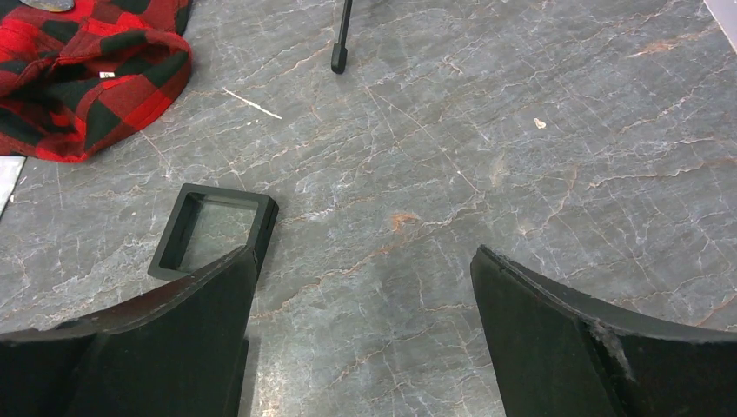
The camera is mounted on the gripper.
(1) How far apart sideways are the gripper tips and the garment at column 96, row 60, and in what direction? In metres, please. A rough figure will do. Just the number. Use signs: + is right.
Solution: -0.23
